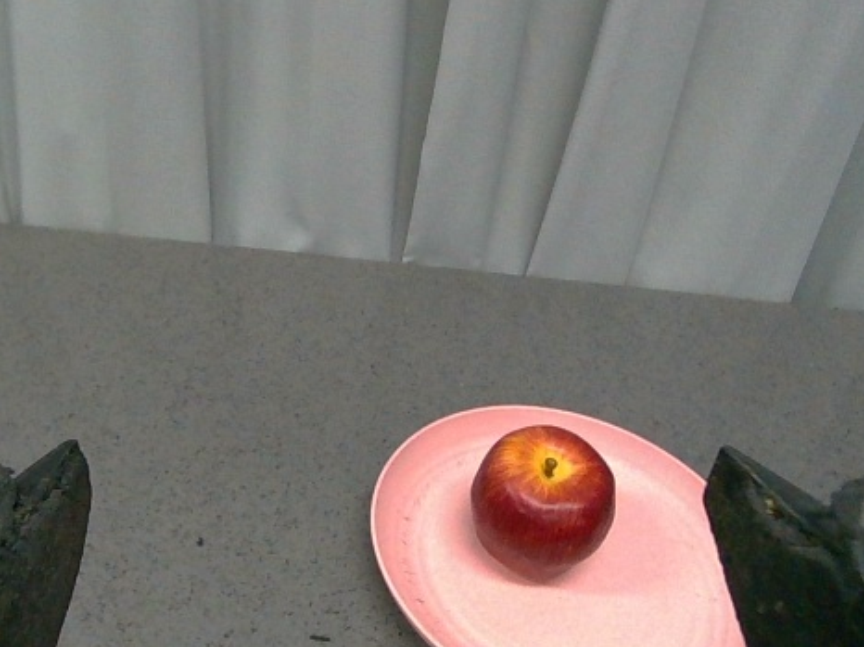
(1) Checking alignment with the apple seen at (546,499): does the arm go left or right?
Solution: To reach the apple seen at (546,499), the hand has to go right.
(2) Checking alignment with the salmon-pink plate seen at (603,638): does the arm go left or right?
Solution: To reach the salmon-pink plate seen at (603,638), the hand has to go right.
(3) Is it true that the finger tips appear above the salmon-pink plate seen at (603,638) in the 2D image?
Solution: Yes.
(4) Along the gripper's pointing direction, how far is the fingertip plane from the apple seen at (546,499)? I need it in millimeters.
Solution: The remaining forward travel before the fingers are even with the apple seen at (546,499) is 218 mm.
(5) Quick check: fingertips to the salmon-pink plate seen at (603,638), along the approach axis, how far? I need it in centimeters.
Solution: The gripper's remaining advance to be level with the salmon-pink plate seen at (603,638) is 18.3 cm.
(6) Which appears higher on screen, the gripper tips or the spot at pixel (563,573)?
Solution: In the camera image, the gripper tips appear higher than the spot at pixel (563,573).
